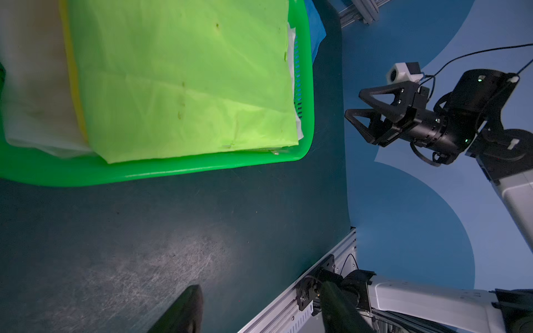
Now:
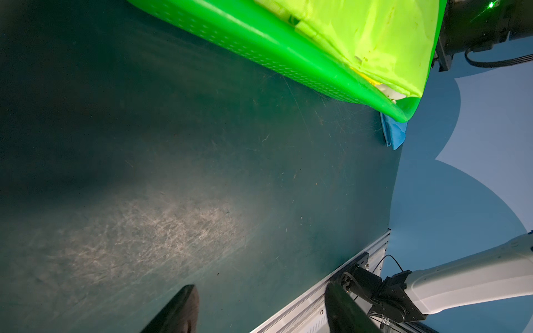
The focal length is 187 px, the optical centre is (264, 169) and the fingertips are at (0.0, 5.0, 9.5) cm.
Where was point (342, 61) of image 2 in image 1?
[213, 152]
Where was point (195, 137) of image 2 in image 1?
[135, 210]
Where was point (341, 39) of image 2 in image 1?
[203, 146]
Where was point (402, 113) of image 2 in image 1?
[292, 156]
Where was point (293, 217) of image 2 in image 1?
[240, 243]
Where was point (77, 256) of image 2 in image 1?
[54, 315]
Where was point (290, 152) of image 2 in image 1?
[223, 195]
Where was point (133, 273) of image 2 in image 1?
[99, 319]
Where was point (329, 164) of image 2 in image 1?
[266, 193]
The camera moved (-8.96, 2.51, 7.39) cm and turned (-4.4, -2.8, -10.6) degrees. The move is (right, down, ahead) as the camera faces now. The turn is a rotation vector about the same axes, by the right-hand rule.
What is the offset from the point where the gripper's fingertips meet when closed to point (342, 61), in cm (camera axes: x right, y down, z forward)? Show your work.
Same point in image 1: (213, 152)
Lens distortion: small
Without the rotation = (213, 152) rotated by (4.4, 2.8, 10.6) degrees = (227, 129)
Parallax in x = 227 - 342 = -115 px
Pixels from centre = 227 - 264 = -37 px
Depth = (focal length · move right - pixels from centre · move ahead) / parallax = (187 · (-8.96) - (-37) · 7.39) / (-115) = (-1675.52 - (-273.43)) / (-115) = -1402.09 / (-115) = 12.2 cm
Right of the camera ≈ 5.2 cm
Down from the camera ≈ -6.6 cm
From the fingertips = (right, down, depth) - fingertips = (5.2, -6.6, 12.2) - (0.0, 5.0, 9.5) = (5.2, -11.6, 2.7) cm
If I closed now, would that point be between the fingertips? no
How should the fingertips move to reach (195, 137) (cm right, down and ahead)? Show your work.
Same point in image 1: (135, 210)
Lens distortion: small
Without the rotation = (135, 210) rotated by (4.4, 2.8, 10.6) degrees = (145, 172)
Parallax in x = 145 - 195 = -50 px
Pixels from centre = 145 - 264 = -119 px
Depth = (focal length · move right - pixels from centre · move ahead) / parallax = (187 · (-8.96) - (-119) · 7.39) / (-50) = (-1675.52 - (-879.41)) / (-50) = -796.11 / (-50) = 15.9 cm
Right of the camera = (x - centre x) · depth / focal length = (195 - 264) · 15.9 / 187 = -5.9 cm
Down from the camera = (y - centre y) · depth / focal length = (137 - 169) · 15.9 / 187 = -2.7 cm
From the fingertips = (right, down, depth) - fingertips = (-5.9, -2.7, 15.9) - (0.0, 5.0, 9.5) = (-5.9, -7.7, 6.4) cm
If I closed now, would that point be between the fingertips? no
